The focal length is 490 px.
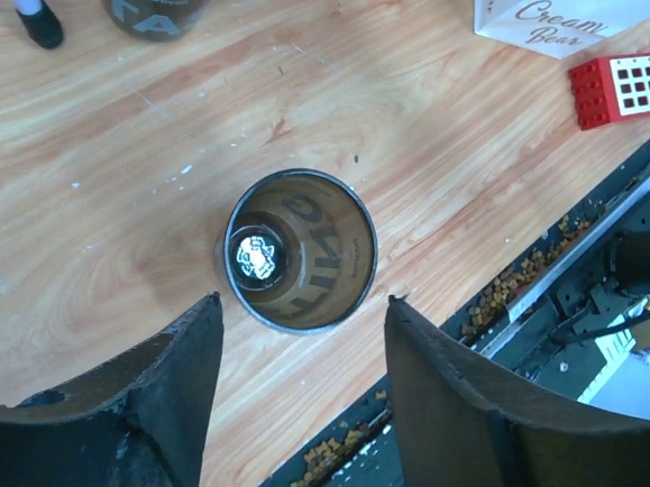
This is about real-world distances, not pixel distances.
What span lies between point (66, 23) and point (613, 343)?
0.551 m

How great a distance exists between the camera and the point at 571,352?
463mm

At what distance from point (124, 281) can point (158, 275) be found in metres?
0.022

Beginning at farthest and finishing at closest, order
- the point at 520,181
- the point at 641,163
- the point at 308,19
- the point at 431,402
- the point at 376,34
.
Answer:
the point at 641,163 → the point at 520,181 → the point at 376,34 → the point at 308,19 → the point at 431,402

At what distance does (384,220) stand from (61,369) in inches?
9.93

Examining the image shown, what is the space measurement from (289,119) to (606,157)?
35.3cm

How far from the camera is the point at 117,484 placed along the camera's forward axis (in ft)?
0.197

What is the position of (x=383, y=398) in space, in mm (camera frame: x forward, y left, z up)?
(401, -48, -128)

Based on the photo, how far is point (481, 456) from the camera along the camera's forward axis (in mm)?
66

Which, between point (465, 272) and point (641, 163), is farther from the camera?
point (641, 163)

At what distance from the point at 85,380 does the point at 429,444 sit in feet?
0.208

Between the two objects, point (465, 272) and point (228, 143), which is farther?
point (465, 272)

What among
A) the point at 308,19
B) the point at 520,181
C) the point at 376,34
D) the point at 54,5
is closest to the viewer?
the point at 54,5

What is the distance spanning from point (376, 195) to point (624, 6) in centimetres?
25.3

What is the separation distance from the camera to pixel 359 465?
0.369m

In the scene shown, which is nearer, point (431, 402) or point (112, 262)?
point (431, 402)

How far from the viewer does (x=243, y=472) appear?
13.03 inches

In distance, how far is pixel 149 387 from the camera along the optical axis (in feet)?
0.257

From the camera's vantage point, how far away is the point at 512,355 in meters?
0.441

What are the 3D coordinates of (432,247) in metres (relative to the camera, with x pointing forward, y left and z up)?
(0.411, -0.090, -0.003)

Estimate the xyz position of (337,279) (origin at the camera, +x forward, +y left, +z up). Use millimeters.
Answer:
(299, -7, -22)

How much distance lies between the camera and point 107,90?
31.1cm

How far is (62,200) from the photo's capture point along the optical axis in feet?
0.969
